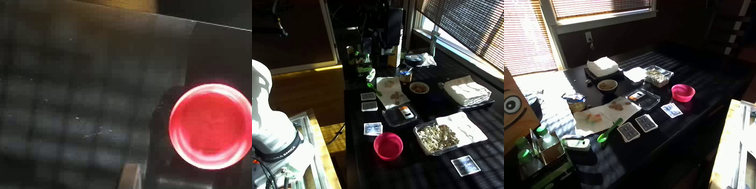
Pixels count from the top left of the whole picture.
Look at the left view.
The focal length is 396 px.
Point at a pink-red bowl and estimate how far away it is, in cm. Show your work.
Pixel: (212, 127)
Opposite edges: (212, 83), (212, 169)
Size in pixels = 169 - 83 = 86 px
Actual size ≈ 12.6 cm
Depth = focal length · actual size / size in pixels = 396 · 12.6 / 86 = 58.0 cm
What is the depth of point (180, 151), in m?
0.574
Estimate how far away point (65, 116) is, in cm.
62.1
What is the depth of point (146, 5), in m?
0.714
